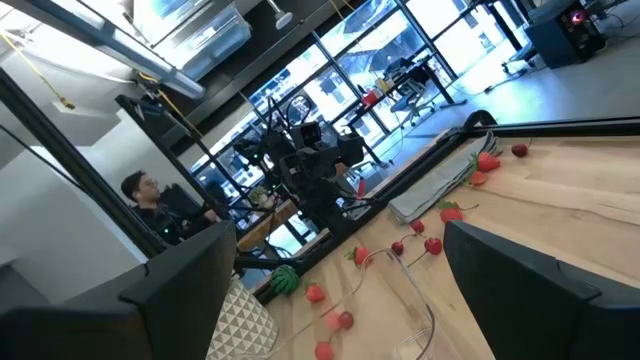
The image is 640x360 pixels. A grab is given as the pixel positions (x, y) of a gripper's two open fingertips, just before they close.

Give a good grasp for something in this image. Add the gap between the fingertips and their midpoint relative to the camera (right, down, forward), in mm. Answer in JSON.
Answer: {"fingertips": [[324, 325], [359, 319]], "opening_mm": 73, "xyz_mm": [34, 213, 482]}

